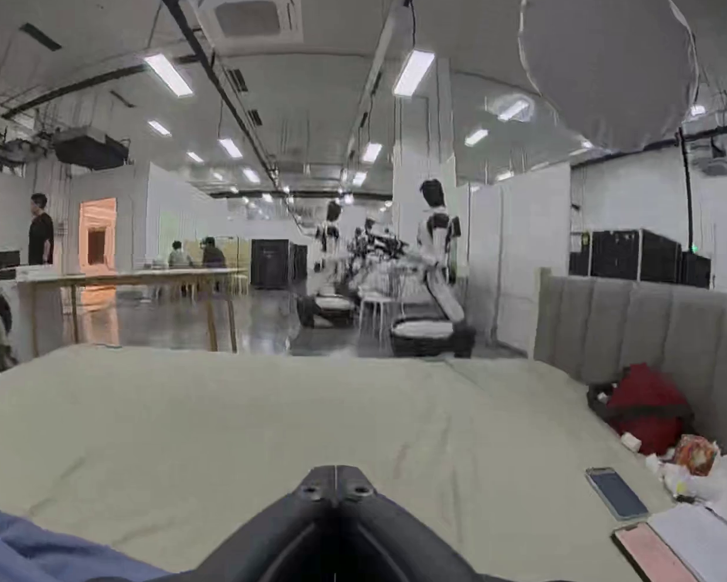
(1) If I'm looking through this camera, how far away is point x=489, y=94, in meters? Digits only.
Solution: 6.405
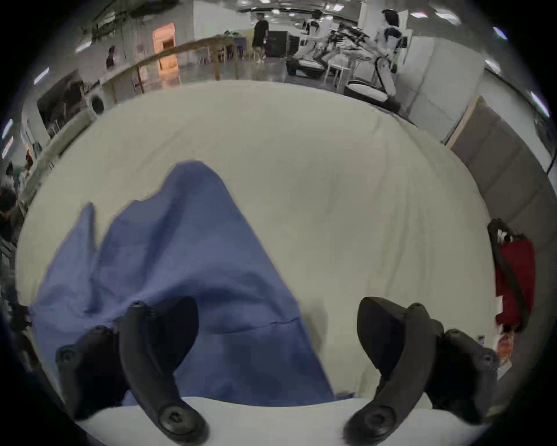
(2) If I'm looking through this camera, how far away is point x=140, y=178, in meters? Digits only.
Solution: 0.172
